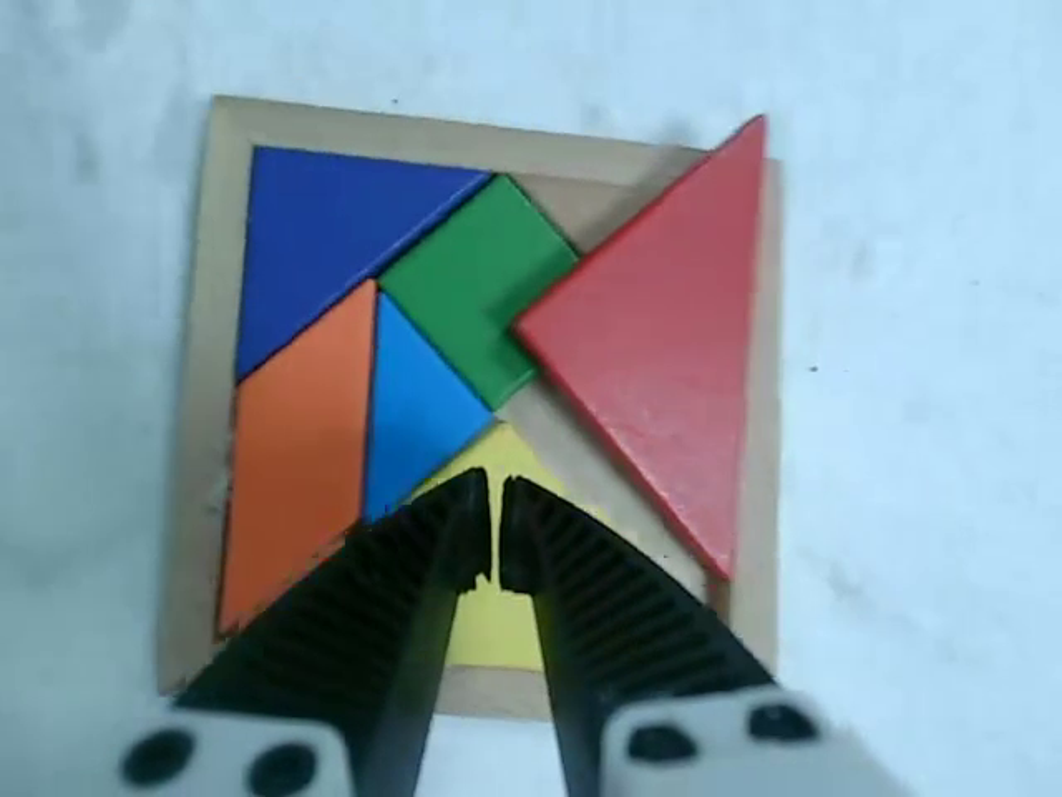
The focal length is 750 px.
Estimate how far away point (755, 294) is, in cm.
16.5
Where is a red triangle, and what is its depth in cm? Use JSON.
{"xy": [639, 336], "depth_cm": 16.0}
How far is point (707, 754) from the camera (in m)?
0.07
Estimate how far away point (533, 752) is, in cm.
15.7
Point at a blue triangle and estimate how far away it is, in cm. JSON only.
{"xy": [425, 414], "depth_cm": 15.5}
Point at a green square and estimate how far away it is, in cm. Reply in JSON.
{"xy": [488, 261], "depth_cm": 16.0}
